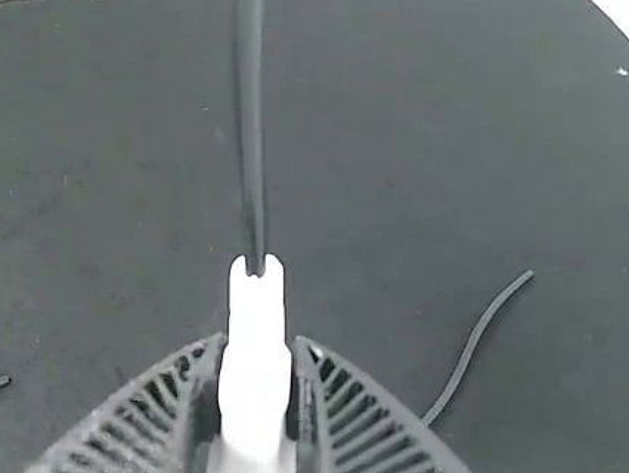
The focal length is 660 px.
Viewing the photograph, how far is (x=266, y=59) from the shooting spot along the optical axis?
462mm

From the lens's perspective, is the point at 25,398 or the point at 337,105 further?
the point at 337,105

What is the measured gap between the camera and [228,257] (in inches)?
14.84

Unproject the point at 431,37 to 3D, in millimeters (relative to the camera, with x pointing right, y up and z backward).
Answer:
(86, 145, -490)

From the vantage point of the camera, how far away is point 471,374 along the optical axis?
1.157ft

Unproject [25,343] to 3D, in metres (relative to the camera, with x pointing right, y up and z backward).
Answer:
(-0.147, -0.055, -0.340)

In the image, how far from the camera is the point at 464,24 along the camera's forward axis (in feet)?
1.640

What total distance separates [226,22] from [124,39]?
0.234 feet

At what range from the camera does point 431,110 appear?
452mm

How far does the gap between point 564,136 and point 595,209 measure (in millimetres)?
59

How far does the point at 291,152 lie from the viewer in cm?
42.2

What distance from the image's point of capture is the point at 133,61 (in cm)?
45.0

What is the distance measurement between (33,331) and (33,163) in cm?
11.1

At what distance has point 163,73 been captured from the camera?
44.8 centimetres

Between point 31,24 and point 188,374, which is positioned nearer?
point 188,374

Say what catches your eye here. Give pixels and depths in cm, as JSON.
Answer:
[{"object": "white two-prong plug", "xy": [259, 393], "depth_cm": 11.6}]

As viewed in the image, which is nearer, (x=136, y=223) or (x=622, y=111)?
(x=136, y=223)

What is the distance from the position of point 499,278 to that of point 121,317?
21.3 centimetres
